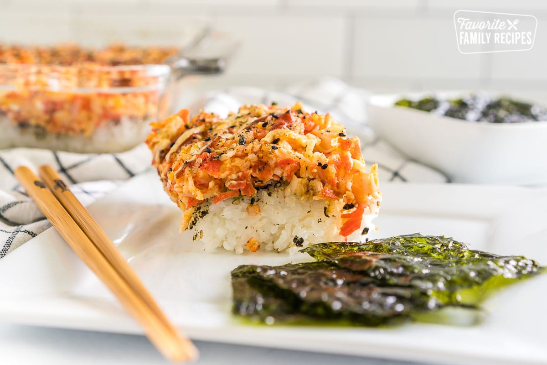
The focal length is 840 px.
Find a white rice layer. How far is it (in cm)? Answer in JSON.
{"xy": [274, 222], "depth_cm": 31.9}
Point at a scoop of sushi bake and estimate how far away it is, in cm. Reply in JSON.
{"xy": [265, 178], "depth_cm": 30.9}
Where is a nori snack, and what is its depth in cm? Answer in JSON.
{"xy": [374, 280], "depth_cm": 26.0}
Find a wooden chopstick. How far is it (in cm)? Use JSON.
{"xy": [99, 237], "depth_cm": 28.9}
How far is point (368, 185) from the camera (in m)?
0.308
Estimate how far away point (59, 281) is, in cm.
27.3
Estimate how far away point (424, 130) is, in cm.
42.2
